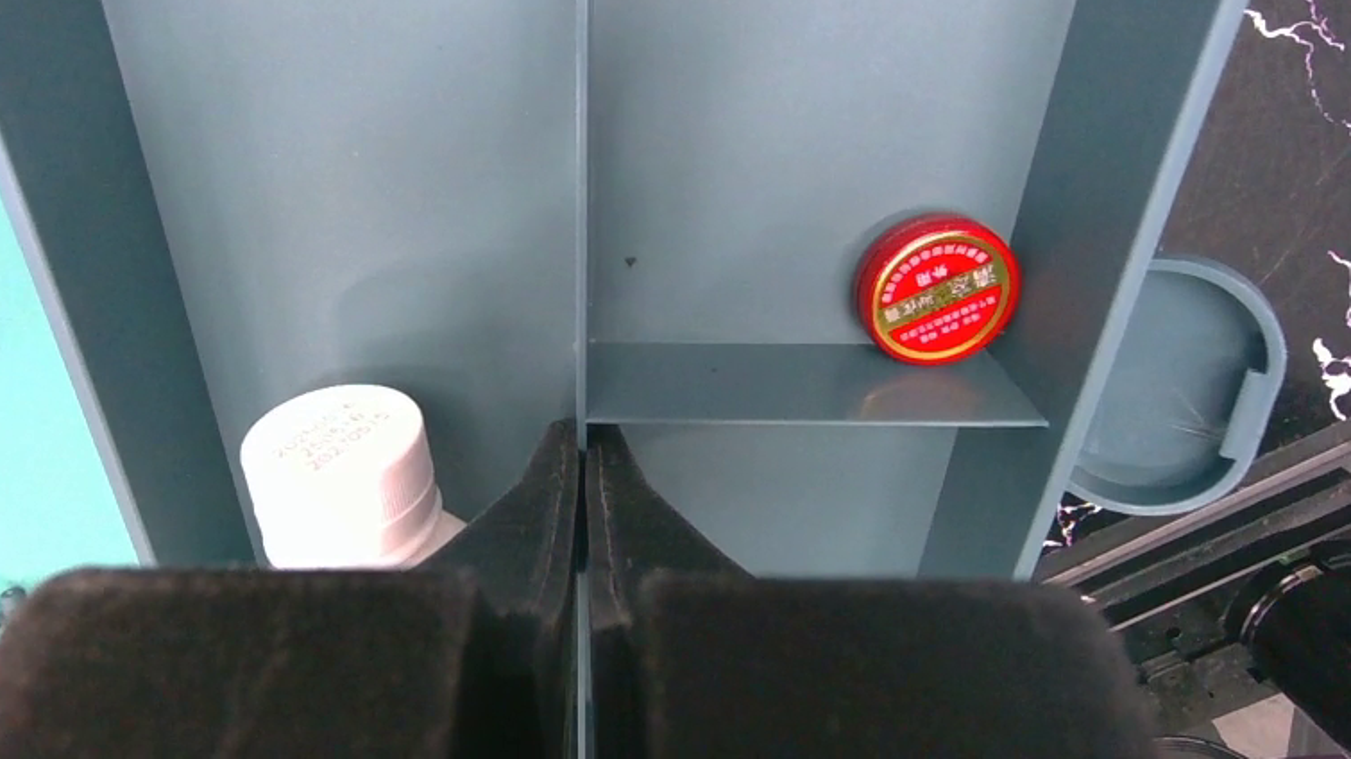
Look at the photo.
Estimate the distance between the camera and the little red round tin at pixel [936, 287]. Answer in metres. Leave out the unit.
0.128
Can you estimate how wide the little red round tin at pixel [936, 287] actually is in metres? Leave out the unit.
0.026
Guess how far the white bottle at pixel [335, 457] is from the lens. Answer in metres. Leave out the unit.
0.119
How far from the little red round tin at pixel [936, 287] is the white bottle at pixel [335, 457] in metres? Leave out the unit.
0.100
